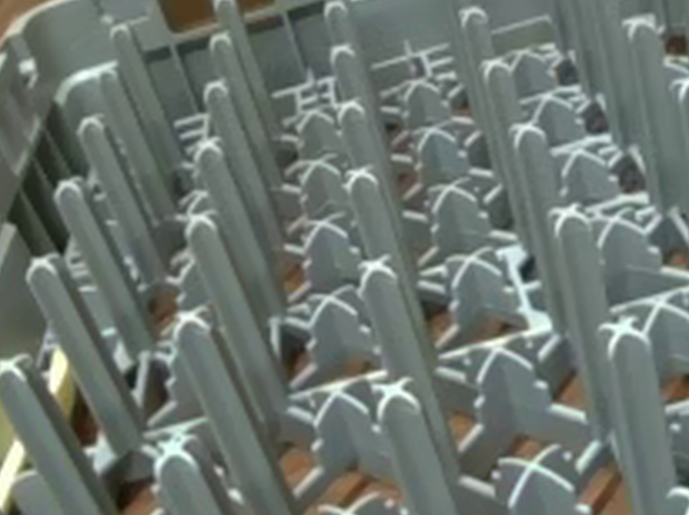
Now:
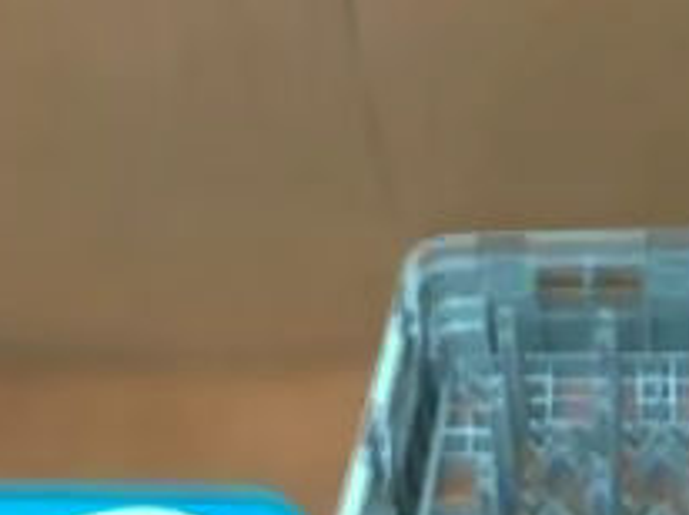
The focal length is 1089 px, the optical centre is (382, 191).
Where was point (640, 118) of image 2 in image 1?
out of view
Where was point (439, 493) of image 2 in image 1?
[83, 229]
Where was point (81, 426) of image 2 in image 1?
out of view
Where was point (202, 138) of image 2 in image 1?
out of view
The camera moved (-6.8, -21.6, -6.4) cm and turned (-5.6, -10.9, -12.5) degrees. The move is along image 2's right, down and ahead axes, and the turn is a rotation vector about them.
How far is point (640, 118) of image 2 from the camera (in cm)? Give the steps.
Same point in image 1: out of view, so can't triangulate
Depth ≈ 58.7 cm
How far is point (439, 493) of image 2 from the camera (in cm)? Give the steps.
Same point in image 1: (83, 229)
Lens distortion: small
With the camera's turn undone = (83, 229) rotated by (5.6, 10.9, 12.5) degrees = (305, 82)
Disparity in y = 82 − 493 = -411 px
Pixels from centre = 82 − 191 = -109 px
Depth = (focal length × move down − pixels from centre × move ahead) / disparity = (1089 × (-21.6) − (-109) × (-6.4)) / (-411) = (-23522.4 − 697.6) / (-411) = -24220 / (-411) = 58.9 cm
